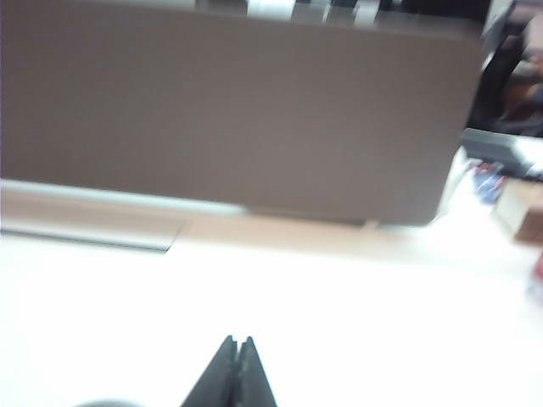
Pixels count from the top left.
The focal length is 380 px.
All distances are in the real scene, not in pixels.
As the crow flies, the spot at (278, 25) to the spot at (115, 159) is 34.4 cm.
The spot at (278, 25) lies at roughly 52.9 cm from the camera.
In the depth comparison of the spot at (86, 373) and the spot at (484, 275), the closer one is the spot at (86, 373).
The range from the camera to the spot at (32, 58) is 57.1 cm.
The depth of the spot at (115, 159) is 65.0 cm.
